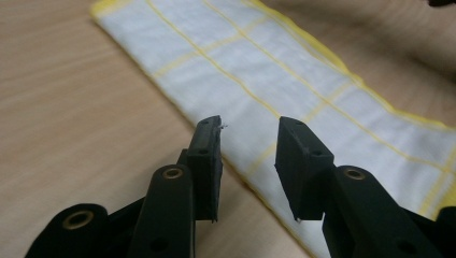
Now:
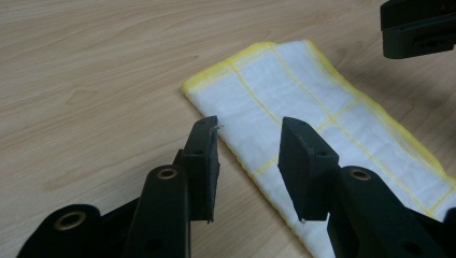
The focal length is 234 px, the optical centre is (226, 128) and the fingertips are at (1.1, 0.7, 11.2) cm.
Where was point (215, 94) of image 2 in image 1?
[123, 17]
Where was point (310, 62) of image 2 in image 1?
out of view
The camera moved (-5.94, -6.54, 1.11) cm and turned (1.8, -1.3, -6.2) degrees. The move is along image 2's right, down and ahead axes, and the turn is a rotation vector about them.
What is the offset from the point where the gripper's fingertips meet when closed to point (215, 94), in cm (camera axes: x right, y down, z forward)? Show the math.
Match in image 1: (123, 17)
Lens distortion: small
Corrected for the turn = (123, 17) rotated by (-1.8, 1.3, 6.2) degrees = (143, 17)
Parallax in y = 17 − 94 = -77 px
Pixels from centre = 17 − 128 = -111 px
Depth = (focal length × move down − pixels from centre × move ahead) / parallax = (234 × (-6.54) − (-111) × 1.11) / (-77) = (-1530.36 − (-123.21)) / (-77) = -1407.15 / (-77) = 18.3 cm
Right of the camera = (x − centre x) × depth / focal length = (215 − 226) × 18.3 / 234 = -0.9 cm
Down from the camera = (y − centre y) × depth / focal length = (94 − 128) × 18.3 / 234 = -2.7 cm
From the fingertips = (right, down, depth) − fingertips = (-0.9, -2.7, 18.3) − (1.1, 0.7, 11.2) = (-2.0, -3.4, 7.1) cm
Between the fingers? no
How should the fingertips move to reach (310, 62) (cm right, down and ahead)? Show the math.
Match in image 1: out of view, so can't triangulate
Estimated depth ≈ 21.7 cm
Right of the camera = (x − centre x) × depth / focal length = (310 − 226) × 21.7 / 234 = 7.8 cm
Down from the camera = (y − centre y) × depth / focal length = (62 − 128) × 21.7 / 234 = -6.1 cm
From the fingertips = (right, down, depth) − fingertips = (7.8, -6.1, 21.7) − (1.1, 0.7, 11.2) = (6.7, -6.8, 10.5) cm
Between the fingers? no
